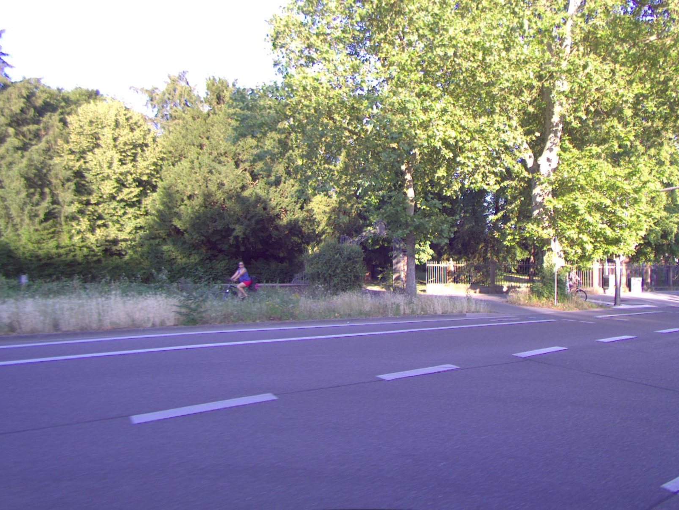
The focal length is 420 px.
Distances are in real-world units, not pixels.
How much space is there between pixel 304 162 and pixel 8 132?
22.8 m

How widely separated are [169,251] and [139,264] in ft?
6.56

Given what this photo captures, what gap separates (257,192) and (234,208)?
76.4 inches

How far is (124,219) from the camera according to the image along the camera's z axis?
1166 inches

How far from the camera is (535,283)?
19.2m

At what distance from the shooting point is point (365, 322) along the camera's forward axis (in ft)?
37.3

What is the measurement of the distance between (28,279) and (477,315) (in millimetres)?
20303

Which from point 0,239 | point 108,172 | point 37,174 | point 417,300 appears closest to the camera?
point 417,300

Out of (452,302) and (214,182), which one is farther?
(214,182)

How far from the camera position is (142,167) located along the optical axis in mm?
29937

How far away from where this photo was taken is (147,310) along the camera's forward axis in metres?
10.4

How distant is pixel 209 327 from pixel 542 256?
1599cm

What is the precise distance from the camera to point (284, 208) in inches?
1180

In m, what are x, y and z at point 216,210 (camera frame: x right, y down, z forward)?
(-7.88, -2.74, 27.66)

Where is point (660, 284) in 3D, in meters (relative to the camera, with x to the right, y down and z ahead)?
(25.74, 2.31, 31.69)

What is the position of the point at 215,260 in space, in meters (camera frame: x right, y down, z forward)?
(-8.74, 0.40, 30.32)

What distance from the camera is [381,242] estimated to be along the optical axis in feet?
155

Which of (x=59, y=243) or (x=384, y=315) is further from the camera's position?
(x=59, y=243)

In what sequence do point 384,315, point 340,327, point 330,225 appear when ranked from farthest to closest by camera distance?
point 330,225 > point 384,315 > point 340,327

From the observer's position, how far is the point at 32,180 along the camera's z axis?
26000 millimetres

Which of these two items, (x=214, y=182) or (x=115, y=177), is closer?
(x=214, y=182)

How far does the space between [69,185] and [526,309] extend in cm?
2613

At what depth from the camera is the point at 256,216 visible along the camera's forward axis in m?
27.5
